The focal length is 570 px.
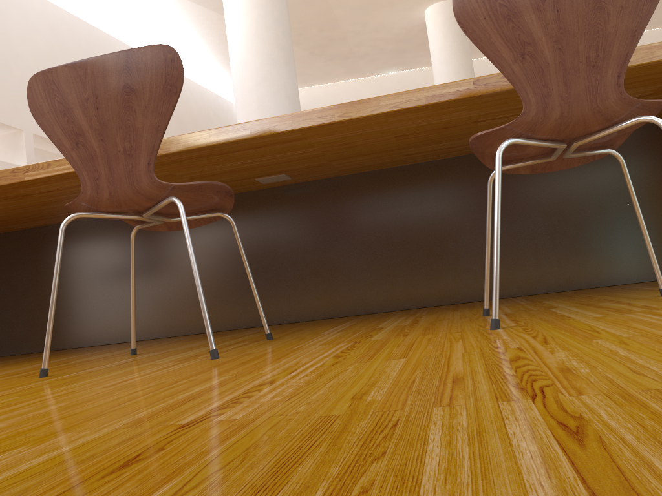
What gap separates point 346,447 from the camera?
0.40 meters

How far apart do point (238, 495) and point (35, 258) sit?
2.58 meters

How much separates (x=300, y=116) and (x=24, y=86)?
10.8ft

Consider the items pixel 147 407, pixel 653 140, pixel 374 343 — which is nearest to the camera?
pixel 147 407

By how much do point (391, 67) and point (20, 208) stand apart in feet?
20.8

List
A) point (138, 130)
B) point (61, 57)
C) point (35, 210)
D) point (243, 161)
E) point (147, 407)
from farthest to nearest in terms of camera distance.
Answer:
point (61, 57)
point (35, 210)
point (243, 161)
point (138, 130)
point (147, 407)

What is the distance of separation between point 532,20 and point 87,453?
1033 mm

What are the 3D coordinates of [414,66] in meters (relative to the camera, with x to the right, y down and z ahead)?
(1.12, -2.45, 7.73)

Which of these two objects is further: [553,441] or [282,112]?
[282,112]

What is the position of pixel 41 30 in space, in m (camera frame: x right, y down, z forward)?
(-2.16, -1.62, 4.27)

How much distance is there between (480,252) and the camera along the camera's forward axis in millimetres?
2155

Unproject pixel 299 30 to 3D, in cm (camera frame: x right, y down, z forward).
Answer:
(-35, -243, 638)

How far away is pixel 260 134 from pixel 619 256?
1.36 m

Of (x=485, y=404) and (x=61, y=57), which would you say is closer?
(x=485, y=404)

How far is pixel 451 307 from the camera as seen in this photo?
2015 mm

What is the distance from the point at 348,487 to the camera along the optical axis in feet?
1.04

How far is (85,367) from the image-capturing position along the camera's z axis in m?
1.38

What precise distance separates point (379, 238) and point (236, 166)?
64 centimetres

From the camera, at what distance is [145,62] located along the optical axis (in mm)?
1248

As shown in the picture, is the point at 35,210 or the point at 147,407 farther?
the point at 35,210

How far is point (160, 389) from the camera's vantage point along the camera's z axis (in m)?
0.83

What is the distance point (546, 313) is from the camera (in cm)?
127

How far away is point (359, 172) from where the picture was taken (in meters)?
2.26
